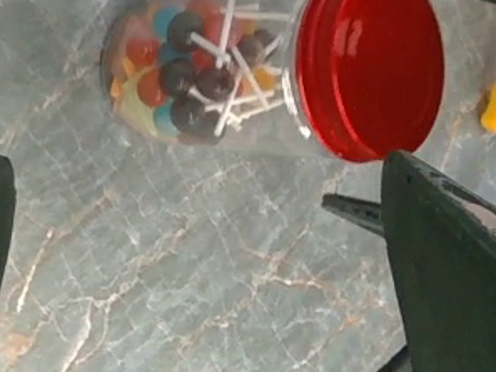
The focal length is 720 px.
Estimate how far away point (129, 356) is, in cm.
30.9
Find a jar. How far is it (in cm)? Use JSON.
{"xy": [288, 65], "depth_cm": 22.3}
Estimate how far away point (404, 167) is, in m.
0.133
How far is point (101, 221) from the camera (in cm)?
30.1
